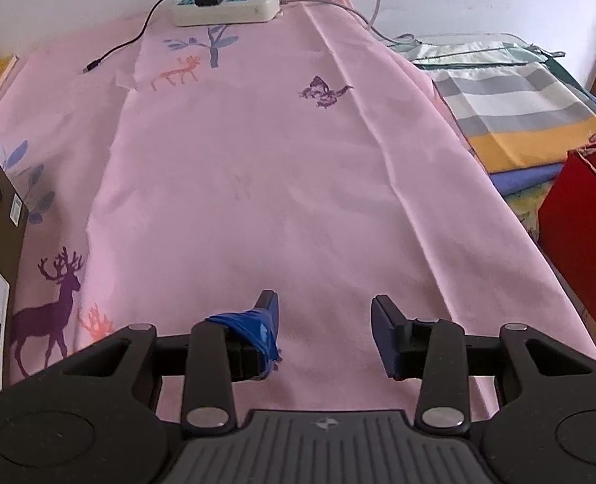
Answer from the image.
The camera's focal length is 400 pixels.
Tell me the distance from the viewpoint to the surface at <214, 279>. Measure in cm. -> Approximately 27.2cm
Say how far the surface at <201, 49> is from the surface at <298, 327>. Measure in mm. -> Approximately 398mm
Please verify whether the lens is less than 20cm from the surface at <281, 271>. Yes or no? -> No
